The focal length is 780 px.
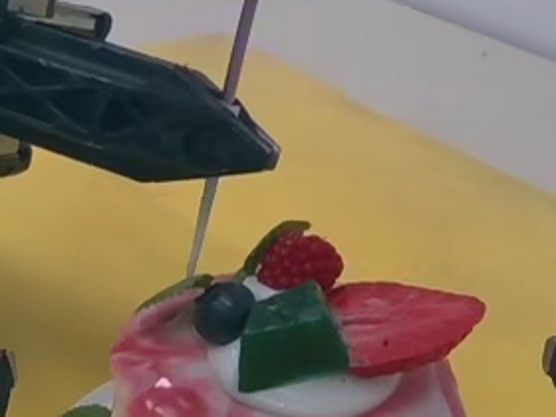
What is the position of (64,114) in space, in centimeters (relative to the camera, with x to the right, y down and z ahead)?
(-5.1, -2.2, 18.5)

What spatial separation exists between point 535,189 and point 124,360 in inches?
12.35

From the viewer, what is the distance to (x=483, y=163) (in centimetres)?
45.2

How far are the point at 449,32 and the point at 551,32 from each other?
0.276 ft

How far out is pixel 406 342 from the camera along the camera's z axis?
0.523ft

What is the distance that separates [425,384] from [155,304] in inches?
2.61

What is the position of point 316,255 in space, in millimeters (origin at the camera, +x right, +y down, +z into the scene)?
(9, 11, 179)

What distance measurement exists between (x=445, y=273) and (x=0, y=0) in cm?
22.7

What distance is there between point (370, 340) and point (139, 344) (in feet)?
0.18

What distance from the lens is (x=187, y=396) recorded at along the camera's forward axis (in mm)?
160

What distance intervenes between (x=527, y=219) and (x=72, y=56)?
0.928 ft

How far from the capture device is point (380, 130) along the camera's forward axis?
0.47 metres

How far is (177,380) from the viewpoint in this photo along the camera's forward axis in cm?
16.3

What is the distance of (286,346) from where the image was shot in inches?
6.20

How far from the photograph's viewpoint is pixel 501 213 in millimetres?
404

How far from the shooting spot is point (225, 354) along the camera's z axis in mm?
164

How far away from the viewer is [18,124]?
18.6 centimetres

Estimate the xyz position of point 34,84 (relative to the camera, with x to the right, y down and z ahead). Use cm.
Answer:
(-5.8, -2.9, 18.4)
